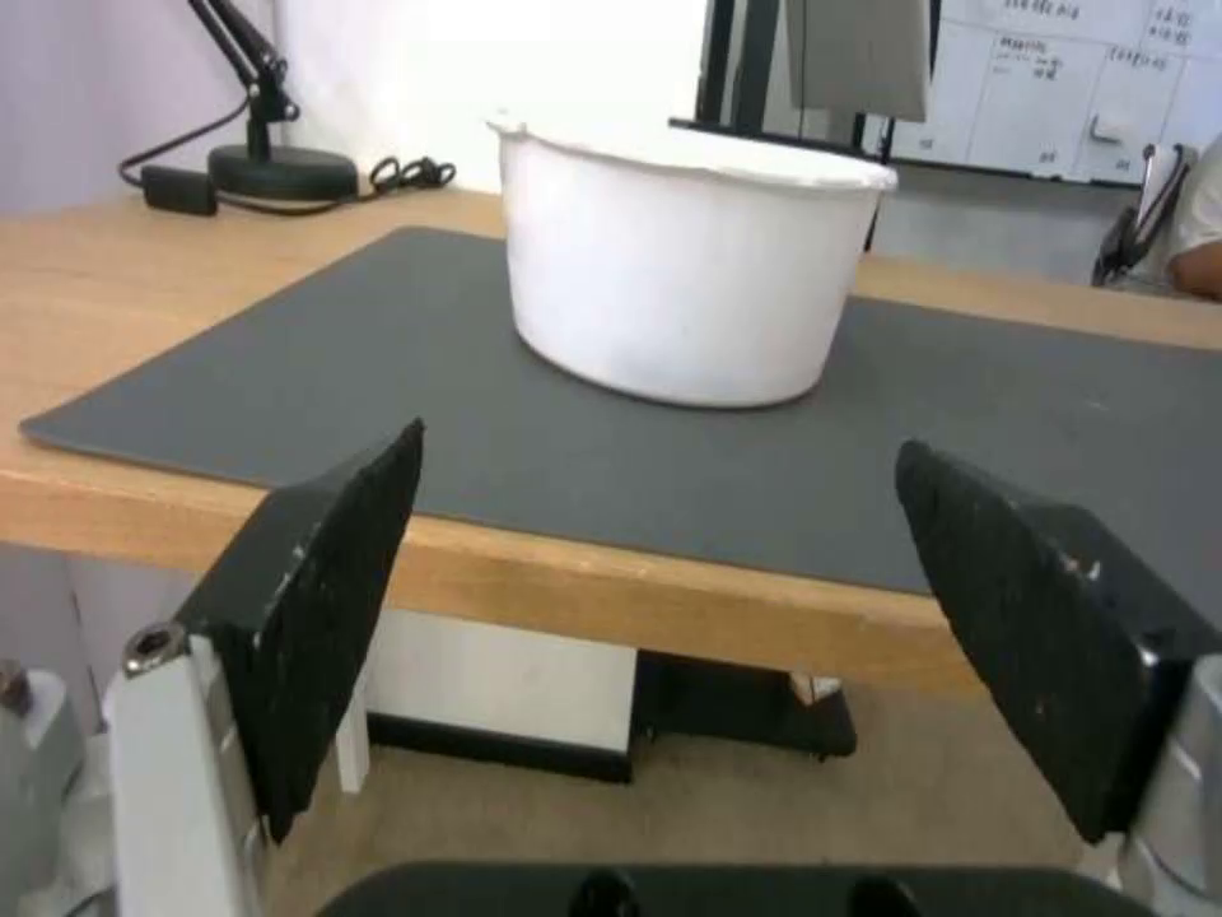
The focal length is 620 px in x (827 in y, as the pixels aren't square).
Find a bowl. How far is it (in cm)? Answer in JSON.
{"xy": [695, 268], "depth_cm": 28.4}
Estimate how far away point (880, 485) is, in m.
0.28
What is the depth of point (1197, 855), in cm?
6.9
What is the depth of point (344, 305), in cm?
38.6
